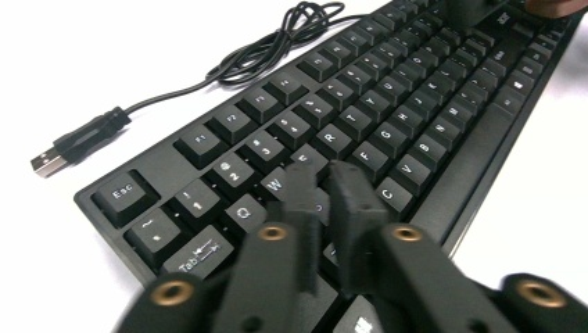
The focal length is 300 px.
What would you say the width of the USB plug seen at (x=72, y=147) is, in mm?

12 millimeters.

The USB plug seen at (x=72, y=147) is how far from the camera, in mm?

139 millimeters.

